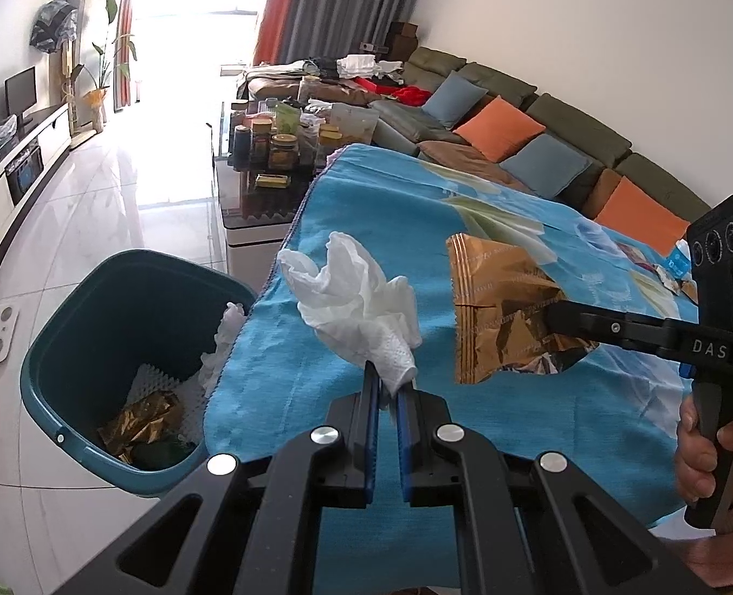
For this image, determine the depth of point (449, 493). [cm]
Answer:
Approximately 6.5 cm.
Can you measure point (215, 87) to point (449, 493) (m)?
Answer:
approx 4.060 m
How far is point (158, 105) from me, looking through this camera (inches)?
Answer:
That's 98.0 in.
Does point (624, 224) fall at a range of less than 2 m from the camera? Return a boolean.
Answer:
True
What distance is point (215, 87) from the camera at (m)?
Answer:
Roughly 2.879 m from the viewpoint.
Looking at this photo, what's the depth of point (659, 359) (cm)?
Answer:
26.2 cm or so.
